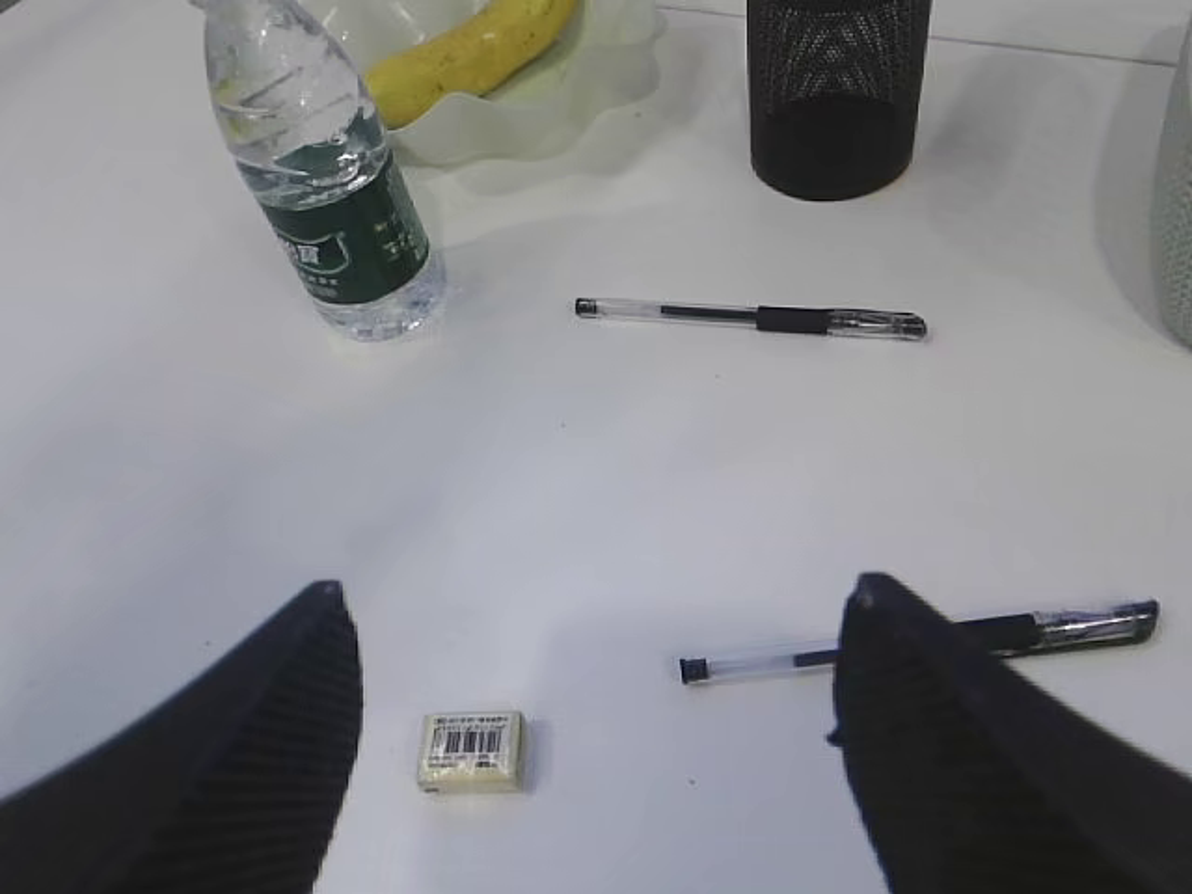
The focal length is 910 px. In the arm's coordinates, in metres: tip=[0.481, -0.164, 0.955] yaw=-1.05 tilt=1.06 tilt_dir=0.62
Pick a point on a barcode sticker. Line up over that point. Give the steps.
Barcode sticker: at (470, 751)
Going straight down, the gripper lands at: (692, 863)
Offset right in the image ≈ -0.066 m
Offset up in the image ≈ 0.033 m
Image right, in the arm's axes = (cos(yaw), sin(yaw)) = (cos(-1.05), sin(-1.05)) = (0.498, -0.867)
Image up, in the arm's axes = (-sin(yaw), cos(yaw)) = (0.867, 0.498)
Move = offset right × image right + offset up × image up = -0.066 × (0.498, -0.867) + 0.033 × (0.867, 0.498) = (-0.004, 0.074) m
New position = tip + move = (0.481, -0.164) + (-0.004, 0.074) = (0.477, -0.090) m
Length of the move = √((-0.004)² + 0.074²) = 0.074 m
Lined up already (within 0.02 m)? 0.074 ≥ 0.02, so no
